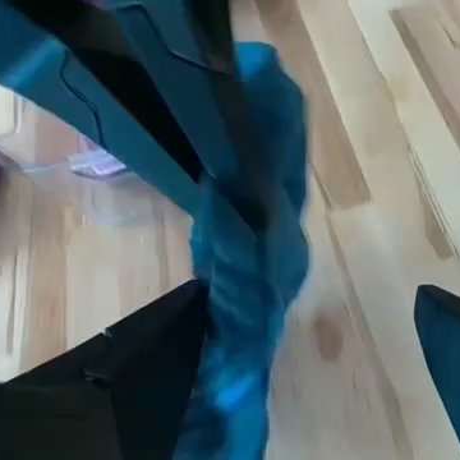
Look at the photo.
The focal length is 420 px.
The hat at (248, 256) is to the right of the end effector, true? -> no
